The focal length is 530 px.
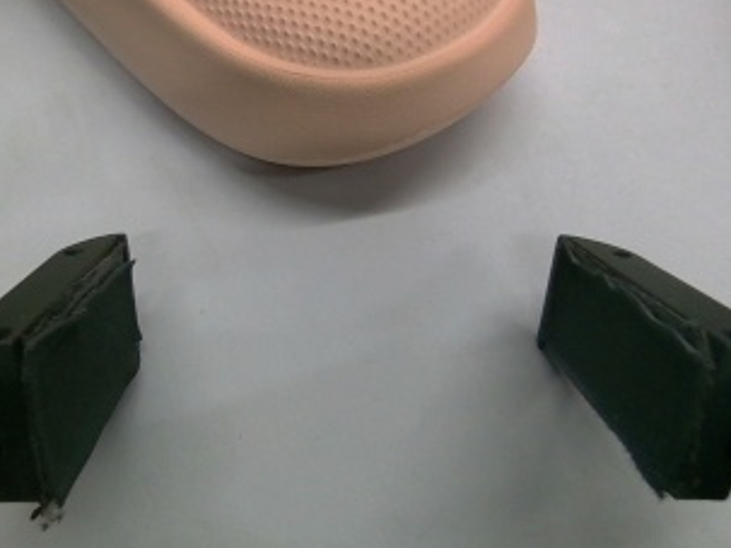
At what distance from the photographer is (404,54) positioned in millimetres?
104

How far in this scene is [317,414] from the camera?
0.101m

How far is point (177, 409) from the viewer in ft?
0.324

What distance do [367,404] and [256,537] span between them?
0.031 m

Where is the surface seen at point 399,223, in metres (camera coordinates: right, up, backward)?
(0.007, 0.011, -0.121)

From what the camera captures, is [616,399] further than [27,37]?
No

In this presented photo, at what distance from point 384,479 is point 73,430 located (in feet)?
0.180

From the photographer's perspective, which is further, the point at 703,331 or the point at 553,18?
the point at 553,18

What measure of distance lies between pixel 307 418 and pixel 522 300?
0.052 m

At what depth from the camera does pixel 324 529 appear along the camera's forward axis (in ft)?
0.305

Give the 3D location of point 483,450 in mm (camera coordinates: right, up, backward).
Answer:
(22, -33, -102)

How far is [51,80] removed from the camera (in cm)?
12.7

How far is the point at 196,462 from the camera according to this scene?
0.095 metres

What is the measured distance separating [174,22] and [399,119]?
5.0 centimetres

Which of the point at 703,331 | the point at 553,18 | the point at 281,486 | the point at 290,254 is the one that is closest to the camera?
the point at 703,331

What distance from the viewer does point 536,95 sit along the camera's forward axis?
13.9cm

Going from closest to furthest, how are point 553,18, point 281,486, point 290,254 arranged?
1. point 281,486
2. point 290,254
3. point 553,18

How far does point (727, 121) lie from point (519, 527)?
11.3 centimetres

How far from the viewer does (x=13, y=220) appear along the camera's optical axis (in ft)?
0.361

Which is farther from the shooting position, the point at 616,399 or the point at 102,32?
the point at 102,32

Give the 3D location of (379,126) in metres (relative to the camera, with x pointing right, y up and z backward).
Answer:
(0.003, 0.030, -0.108)

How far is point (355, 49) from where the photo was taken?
10.2 centimetres

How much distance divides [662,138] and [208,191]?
4.39 inches
